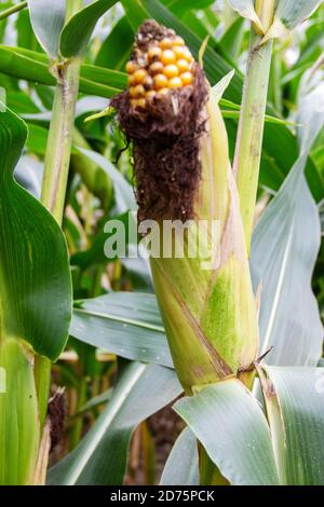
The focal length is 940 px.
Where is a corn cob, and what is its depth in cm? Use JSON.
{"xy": [189, 195], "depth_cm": 56.8}
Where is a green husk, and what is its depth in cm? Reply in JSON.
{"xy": [210, 292], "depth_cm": 59.0}
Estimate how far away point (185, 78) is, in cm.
54.1
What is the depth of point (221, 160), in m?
0.575
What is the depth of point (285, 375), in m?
0.628
